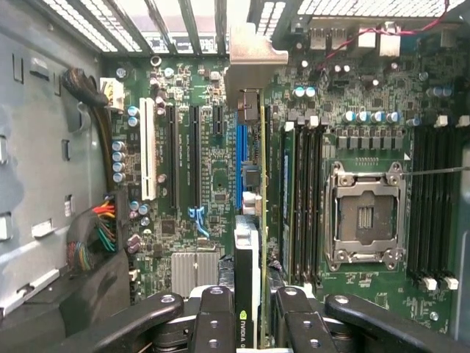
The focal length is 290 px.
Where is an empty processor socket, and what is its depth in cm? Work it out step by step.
Location: (365, 212)
Endpoints: (364, 261), (365, 172)
Apparent size = √((365 - 364)² + (261 - 172)²) = 89 px
Actual size ≈ 8.3 cm
Depth = focal length × actual size / apparent size = 290 × 8.3 / 89 = 27.0 cm
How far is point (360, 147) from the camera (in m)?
0.259
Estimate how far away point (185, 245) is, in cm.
26.6
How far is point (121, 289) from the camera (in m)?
0.226
